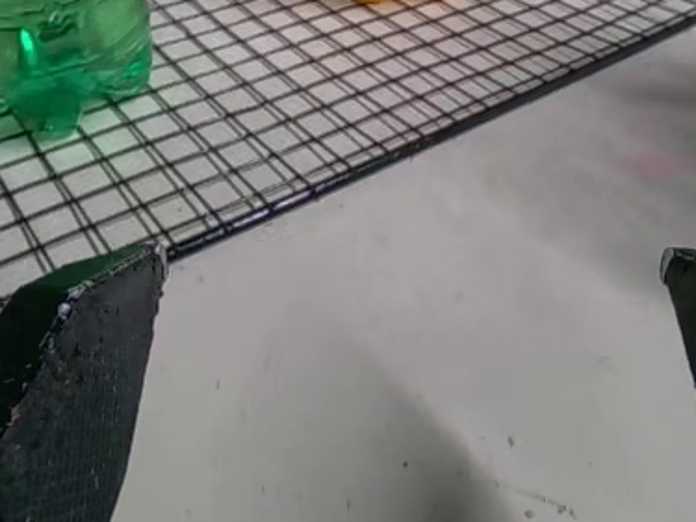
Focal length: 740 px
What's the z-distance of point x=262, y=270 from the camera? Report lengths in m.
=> 0.16 metres
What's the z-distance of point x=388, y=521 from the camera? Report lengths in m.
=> 0.12 metres
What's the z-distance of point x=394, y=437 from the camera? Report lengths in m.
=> 0.13 metres
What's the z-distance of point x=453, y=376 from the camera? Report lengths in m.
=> 0.14 metres
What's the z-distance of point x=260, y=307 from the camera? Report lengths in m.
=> 0.16 metres
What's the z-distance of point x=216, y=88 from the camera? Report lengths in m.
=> 0.22 metres
